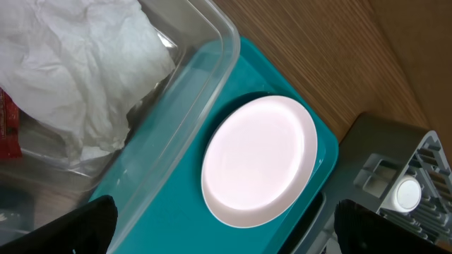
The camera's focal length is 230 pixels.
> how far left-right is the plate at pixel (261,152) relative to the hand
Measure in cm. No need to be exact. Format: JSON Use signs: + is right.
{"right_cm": 5}
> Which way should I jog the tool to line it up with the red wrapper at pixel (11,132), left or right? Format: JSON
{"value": "left"}
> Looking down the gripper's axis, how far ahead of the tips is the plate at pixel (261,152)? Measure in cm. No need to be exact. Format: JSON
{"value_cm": 20}
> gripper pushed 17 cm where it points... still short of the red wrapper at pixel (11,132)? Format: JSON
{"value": false}
